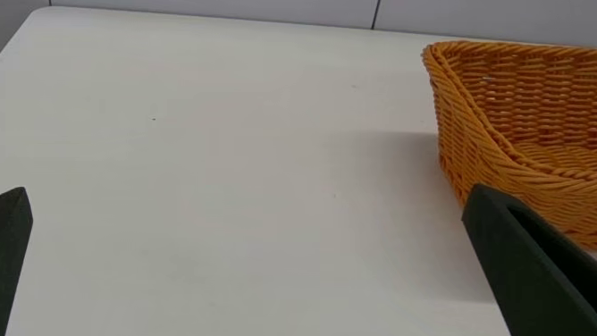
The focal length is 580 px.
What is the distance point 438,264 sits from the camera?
0.423m

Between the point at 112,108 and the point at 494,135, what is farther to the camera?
the point at 112,108

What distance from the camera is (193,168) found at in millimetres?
466

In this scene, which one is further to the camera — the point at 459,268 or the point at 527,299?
the point at 459,268

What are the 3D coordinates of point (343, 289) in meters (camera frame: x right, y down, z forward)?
(0.029, 0.081, 0.385)

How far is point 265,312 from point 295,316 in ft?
0.061

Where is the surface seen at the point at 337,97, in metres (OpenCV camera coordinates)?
(0.036, -0.069, 0.603)

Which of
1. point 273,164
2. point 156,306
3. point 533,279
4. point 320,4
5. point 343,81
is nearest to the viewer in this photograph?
point 533,279

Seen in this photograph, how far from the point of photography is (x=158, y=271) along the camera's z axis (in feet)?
1.206

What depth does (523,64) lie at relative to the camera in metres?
0.530

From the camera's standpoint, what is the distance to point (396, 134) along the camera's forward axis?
0.565 metres

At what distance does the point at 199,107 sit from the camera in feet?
1.782

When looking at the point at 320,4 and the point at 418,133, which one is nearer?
the point at 418,133

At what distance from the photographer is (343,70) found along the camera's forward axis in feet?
2.164

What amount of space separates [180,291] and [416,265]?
0.558ft

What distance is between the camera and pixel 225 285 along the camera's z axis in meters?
0.369

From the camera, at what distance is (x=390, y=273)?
0.407m

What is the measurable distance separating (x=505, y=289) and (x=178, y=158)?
38.8cm

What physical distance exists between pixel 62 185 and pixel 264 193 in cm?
15.6

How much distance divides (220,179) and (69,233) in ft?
0.425

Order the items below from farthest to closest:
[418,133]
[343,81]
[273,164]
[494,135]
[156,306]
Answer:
1. [343,81]
2. [418,133]
3. [273,164]
4. [494,135]
5. [156,306]

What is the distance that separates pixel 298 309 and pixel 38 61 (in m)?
0.388

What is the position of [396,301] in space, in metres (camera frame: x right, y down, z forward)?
(0.063, 0.089, 0.387)
